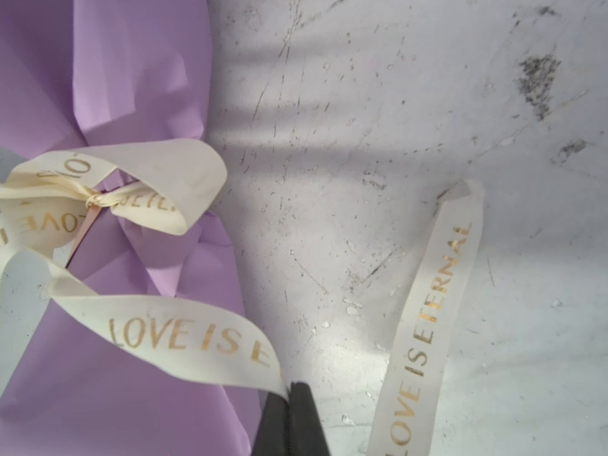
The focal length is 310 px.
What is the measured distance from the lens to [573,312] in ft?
0.51

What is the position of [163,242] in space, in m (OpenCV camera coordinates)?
(-0.065, 0.006, 0.138)

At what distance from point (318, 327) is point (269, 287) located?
0.126 feet

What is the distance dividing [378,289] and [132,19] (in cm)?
16.6

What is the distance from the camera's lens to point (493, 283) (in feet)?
0.53

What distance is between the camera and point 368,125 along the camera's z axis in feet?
0.56

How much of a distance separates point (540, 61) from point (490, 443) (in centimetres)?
18.0

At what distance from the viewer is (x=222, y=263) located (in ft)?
0.52

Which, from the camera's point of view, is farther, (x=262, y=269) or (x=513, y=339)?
(x=262, y=269)

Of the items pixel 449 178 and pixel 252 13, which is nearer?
pixel 449 178

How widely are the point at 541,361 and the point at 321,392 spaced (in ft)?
0.38

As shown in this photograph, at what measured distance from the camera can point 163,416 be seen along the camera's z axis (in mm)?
140

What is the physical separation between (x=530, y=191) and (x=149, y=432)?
0.677 feet

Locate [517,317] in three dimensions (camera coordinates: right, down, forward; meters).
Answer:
(0.106, 0.041, 0.161)

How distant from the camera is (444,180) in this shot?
0.16 metres

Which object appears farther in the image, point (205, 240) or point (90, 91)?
point (205, 240)

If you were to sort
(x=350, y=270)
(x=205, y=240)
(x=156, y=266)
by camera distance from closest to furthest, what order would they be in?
(x=156, y=266), (x=205, y=240), (x=350, y=270)

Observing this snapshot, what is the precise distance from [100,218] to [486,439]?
8.86 inches

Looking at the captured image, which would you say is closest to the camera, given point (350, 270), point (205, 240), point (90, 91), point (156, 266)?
point (90, 91)

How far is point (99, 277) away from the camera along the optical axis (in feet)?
0.46

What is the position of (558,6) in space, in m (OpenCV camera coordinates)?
(0.114, -0.094, 0.145)

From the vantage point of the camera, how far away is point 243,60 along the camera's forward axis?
0.621 ft

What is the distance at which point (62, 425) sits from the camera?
0.12 meters
